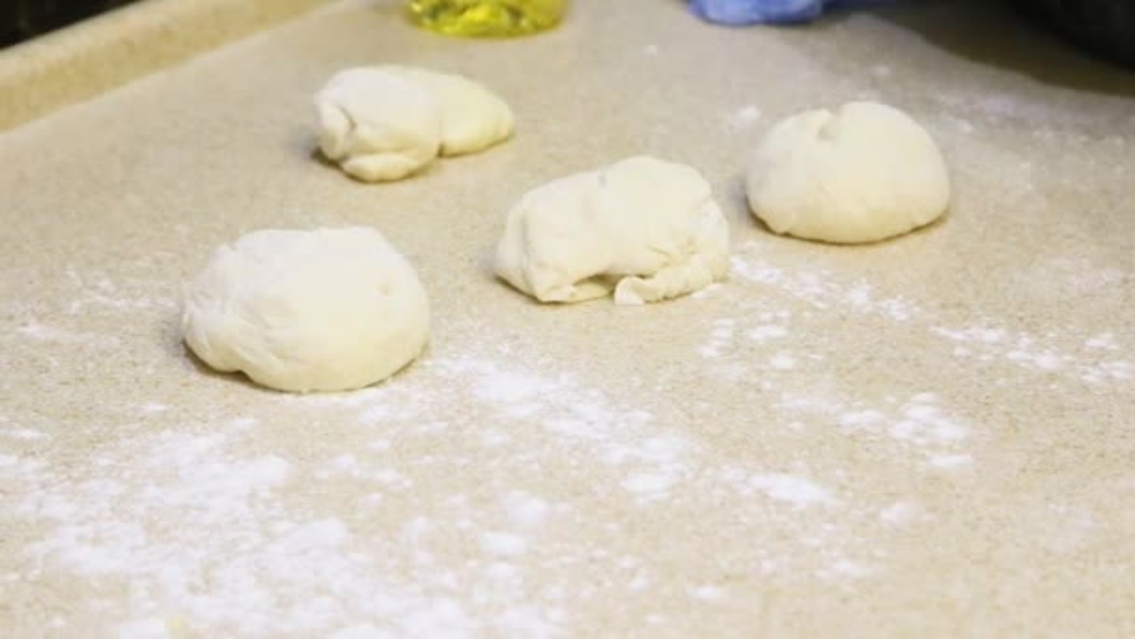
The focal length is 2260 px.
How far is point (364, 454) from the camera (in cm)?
84.9
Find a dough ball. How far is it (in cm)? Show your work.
Pixel: (308, 309)
Opposite edges: (185, 309), (428, 311)
Span in the image = √((428 − 185)² + (311 − 309)²) = 243 px
True span ≈ 9.5 cm
Depth = focal length × true span / span in the image = 2260 × 9.5 / 243 = 88.4 cm
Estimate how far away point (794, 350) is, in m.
0.919
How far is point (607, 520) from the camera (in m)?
0.815
